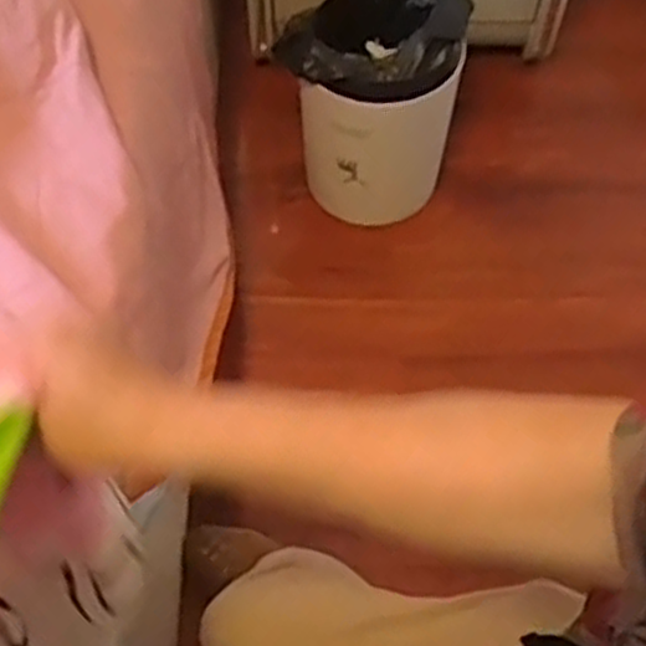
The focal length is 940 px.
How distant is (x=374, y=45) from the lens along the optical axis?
1361mm

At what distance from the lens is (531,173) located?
1587 millimetres

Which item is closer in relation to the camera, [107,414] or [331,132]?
[107,414]

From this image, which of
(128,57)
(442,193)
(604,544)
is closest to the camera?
(604,544)

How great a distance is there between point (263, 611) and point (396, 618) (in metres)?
0.095

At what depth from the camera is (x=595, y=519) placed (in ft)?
1.275

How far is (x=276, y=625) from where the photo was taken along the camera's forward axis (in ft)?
2.087

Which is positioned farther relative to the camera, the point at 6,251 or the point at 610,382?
the point at 610,382

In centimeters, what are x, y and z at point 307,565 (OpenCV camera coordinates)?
(-1.1, 16.6, 63.2)

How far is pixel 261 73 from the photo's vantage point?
154.2cm

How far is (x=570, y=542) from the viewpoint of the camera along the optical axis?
15.61 inches

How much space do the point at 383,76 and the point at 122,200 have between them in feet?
1.645

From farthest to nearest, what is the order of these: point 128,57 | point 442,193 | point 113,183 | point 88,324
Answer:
point 442,193 > point 128,57 > point 113,183 > point 88,324

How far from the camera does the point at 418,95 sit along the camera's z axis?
4.090ft

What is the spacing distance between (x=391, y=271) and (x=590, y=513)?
3.279 ft

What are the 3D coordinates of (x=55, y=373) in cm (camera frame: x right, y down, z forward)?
(-11.9, 2.2, 41.3)

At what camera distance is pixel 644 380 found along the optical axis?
133.3 centimetres

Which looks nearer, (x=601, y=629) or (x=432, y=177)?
(x=601, y=629)

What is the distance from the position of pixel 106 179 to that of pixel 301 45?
0.422 metres

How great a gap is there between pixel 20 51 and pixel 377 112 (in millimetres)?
460

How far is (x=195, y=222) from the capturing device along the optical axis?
1.093 metres

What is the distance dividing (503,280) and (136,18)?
62.6cm

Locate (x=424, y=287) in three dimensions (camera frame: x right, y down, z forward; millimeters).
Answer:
(148, -51, 1371)
